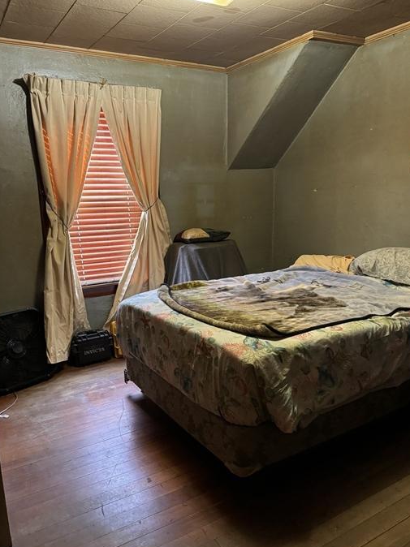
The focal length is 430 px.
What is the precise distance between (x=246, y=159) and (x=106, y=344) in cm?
227

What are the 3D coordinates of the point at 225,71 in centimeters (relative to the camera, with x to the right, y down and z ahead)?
(20, -195, 419)

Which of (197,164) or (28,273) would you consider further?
(197,164)

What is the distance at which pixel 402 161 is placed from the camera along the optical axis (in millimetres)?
3354

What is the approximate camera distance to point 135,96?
12.3 feet

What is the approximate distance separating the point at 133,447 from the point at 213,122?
10.2 feet

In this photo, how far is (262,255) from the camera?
473 cm

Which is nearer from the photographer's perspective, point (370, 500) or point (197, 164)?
point (370, 500)

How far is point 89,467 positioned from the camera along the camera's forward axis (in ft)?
7.43

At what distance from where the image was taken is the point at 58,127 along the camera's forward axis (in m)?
3.42

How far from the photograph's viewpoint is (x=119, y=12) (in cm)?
277

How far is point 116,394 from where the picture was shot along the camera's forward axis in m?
3.11

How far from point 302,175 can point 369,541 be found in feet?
10.8

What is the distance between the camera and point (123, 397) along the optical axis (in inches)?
121

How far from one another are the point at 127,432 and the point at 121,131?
2.47m

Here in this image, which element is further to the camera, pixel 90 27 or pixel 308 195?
pixel 308 195

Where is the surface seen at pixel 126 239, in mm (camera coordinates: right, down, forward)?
(-728, -318, 3993)

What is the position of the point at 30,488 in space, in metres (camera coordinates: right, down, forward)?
(-0.87, 1.07, 2.12)

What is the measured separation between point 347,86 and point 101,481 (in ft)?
11.7

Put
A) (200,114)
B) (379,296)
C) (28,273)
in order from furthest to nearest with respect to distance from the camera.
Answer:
(200,114) → (28,273) → (379,296)

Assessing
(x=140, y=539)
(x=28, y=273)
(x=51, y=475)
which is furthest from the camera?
(x=28, y=273)

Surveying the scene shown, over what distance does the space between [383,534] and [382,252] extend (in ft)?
6.64

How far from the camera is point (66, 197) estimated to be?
3527 mm
